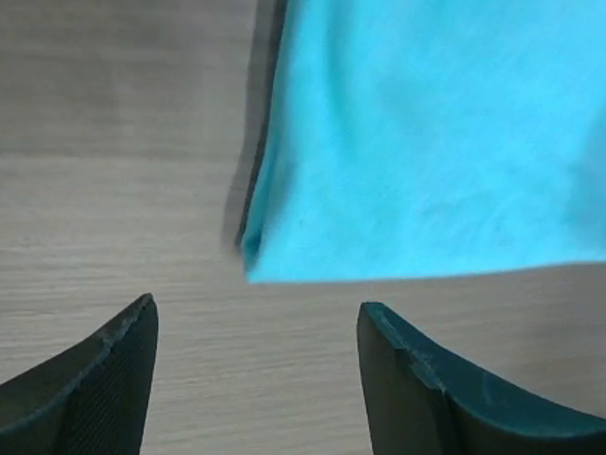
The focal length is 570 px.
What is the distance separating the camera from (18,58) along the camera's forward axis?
0.158 metres

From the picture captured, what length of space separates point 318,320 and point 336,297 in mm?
14

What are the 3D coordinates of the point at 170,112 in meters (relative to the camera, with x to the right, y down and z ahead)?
(-0.043, -0.037, 0.183)

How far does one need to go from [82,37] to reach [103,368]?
10.8 centimetres

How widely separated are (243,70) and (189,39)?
0.020m

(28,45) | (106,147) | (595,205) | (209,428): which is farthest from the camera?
(209,428)

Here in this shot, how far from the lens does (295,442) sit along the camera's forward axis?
312mm

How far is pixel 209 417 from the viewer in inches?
10.81

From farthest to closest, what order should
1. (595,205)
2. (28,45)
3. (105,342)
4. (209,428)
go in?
(209,428) → (595,205) → (28,45) → (105,342)

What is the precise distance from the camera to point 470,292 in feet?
0.957

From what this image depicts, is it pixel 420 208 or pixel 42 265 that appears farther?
pixel 420 208

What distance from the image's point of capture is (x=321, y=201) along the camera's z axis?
20.3cm

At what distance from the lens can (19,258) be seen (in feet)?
0.628

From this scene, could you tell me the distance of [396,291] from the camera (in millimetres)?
271

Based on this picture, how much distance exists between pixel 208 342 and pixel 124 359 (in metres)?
0.143

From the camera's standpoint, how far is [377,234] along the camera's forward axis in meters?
0.219

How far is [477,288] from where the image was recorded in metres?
0.292

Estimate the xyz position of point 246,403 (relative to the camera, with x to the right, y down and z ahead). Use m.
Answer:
(-0.028, 0.086, 0.278)

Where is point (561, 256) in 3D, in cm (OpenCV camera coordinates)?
(11.7, 1.3, 26.3)

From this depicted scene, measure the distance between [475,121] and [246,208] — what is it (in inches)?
3.60

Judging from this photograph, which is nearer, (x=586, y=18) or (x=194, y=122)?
(x=194, y=122)

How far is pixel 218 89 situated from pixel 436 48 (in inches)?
2.95

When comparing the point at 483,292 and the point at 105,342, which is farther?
the point at 483,292
